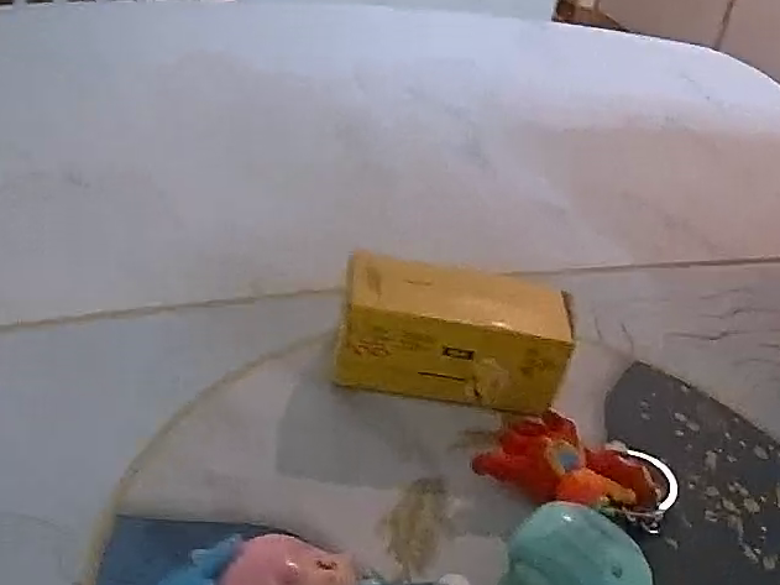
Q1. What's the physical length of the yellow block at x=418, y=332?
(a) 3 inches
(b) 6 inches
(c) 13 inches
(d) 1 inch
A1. (a)

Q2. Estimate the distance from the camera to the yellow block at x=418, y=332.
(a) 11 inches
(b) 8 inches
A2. (a)

